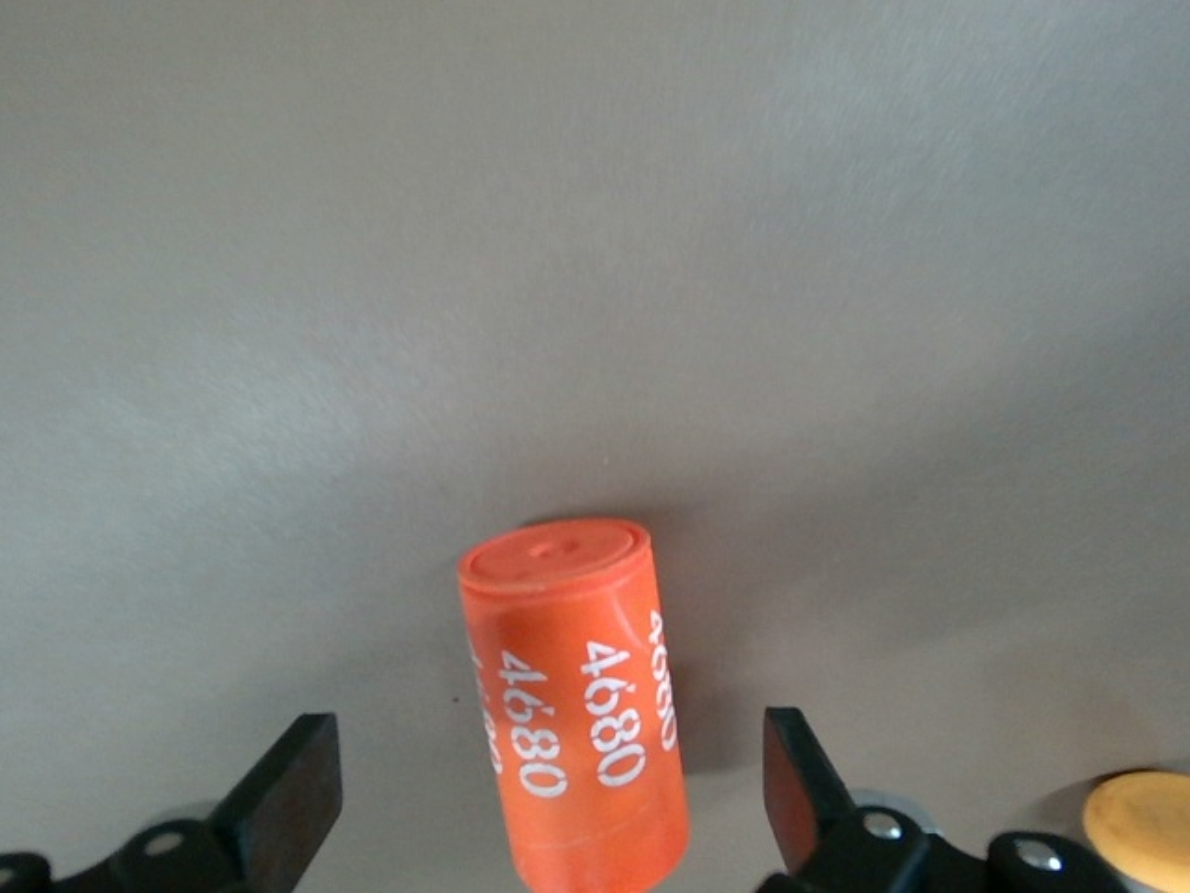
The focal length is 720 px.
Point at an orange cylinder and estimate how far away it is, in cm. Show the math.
Position in the image: (560, 594)
Endpoints: (483, 725), (672, 695)
Span in pixels = √((672 - 483)² + (725 - 695)²) = 191 px
Actual span ≈ 4.4 cm
Distance from the camera = focal length × actual span / span in pixels = 720 × 4.4 / 191 = 16.6 cm
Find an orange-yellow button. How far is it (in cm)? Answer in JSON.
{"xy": [1138, 813], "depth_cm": 18.0}
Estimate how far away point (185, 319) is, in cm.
18.9
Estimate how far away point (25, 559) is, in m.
0.207
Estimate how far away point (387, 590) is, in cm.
20.0
